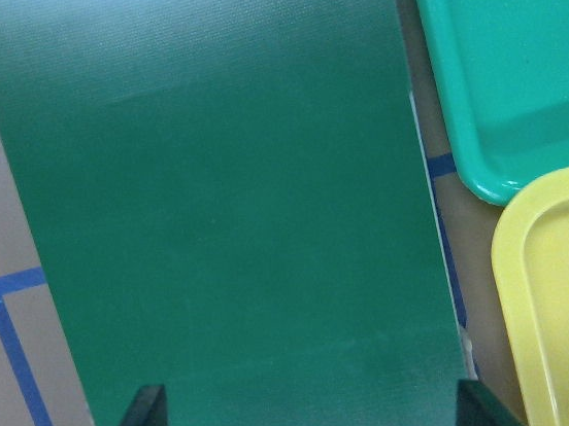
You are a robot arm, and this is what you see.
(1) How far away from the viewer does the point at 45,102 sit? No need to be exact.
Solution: 0.17 meters
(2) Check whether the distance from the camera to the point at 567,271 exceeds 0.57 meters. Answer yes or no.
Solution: No
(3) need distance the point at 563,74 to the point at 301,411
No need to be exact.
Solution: 0.20 meters
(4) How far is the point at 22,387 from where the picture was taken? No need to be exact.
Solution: 0.27 meters
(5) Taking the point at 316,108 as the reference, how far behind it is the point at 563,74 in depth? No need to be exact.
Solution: 0.06 meters
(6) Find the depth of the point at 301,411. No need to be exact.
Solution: 0.19 meters
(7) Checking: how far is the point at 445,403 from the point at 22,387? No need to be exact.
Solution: 0.23 meters
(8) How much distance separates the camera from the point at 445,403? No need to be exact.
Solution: 0.19 meters
